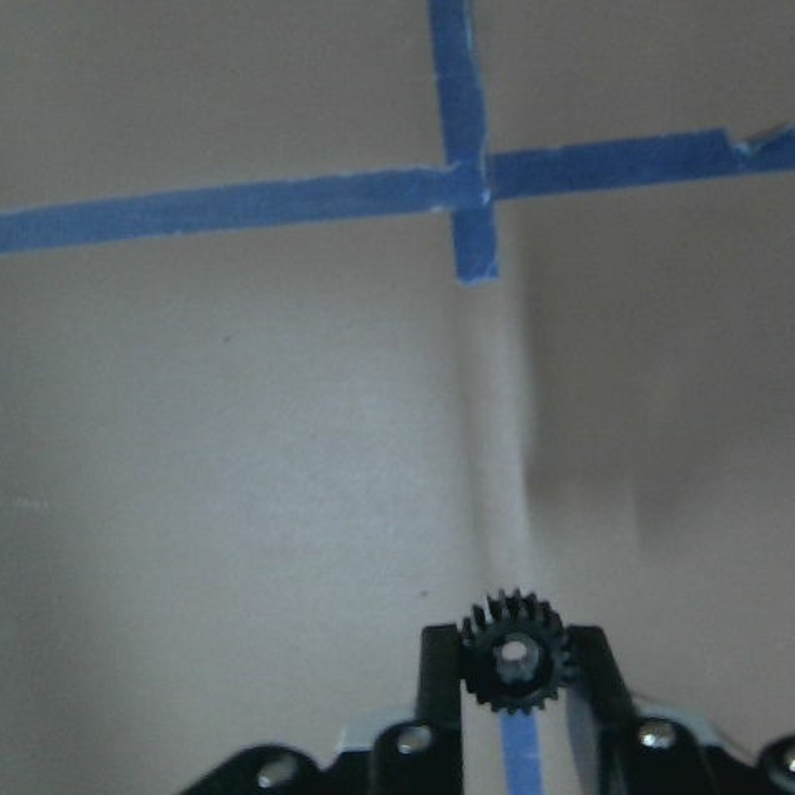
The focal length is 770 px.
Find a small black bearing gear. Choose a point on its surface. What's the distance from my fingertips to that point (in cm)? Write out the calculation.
Where the fingertips would meet: at (513, 680), depth: about 16.0 cm
Small black bearing gear: at (515, 645), depth: about 14.7 cm
Ahead = object depth - fingertip depth = 14.7 - 16.0 = -1.3 cm
Right of the fingertips: about 0.0 cm
Down from the fingertips: about -1.2 cm
Distance = sqrt(ahead^2 + right^2 + down^2) = sqrt((-1.3)^2 + 0.0^2 + (-1.2)^2) = 1.8 cm
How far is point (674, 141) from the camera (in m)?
0.161
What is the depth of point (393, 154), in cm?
17.0
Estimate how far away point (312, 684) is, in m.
0.213
